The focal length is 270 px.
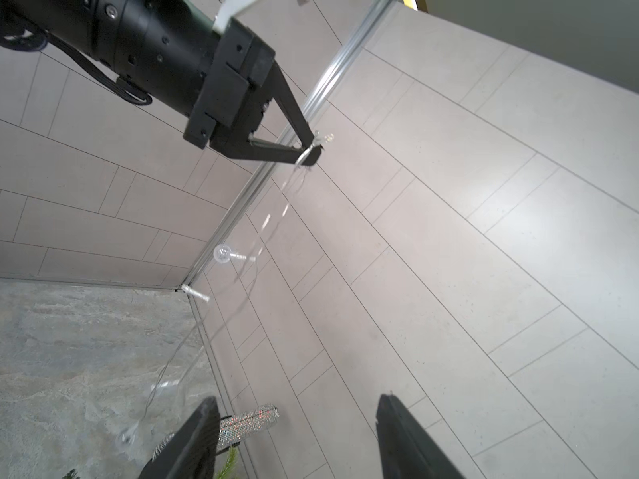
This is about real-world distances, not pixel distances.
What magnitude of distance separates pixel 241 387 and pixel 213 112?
70.1 centimetres

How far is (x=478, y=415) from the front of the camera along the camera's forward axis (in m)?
0.429

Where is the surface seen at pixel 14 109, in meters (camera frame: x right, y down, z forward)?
(-0.529, -0.211, 0.434)

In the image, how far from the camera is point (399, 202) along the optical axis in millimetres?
554

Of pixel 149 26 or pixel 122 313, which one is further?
pixel 122 313

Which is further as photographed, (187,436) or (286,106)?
(286,106)

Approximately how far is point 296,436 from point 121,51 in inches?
26.87

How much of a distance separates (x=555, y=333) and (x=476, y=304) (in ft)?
0.322

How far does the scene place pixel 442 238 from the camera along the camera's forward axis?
0.499 m

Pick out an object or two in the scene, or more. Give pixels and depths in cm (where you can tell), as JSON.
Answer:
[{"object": "glittery microphone", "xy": [251, 418], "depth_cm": 44.3}, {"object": "wire", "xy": [301, 158]}]

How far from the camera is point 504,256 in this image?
1.465 ft

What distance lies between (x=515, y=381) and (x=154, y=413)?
697 mm

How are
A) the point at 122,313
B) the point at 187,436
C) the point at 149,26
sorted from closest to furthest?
the point at 187,436 < the point at 149,26 < the point at 122,313

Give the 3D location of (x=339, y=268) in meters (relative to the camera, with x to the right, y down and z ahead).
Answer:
(0.041, 0.062, 0.604)

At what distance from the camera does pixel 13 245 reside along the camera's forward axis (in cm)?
55.4

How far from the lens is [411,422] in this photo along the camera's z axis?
0.078m

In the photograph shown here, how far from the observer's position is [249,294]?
751mm

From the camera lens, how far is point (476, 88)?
51.2 cm
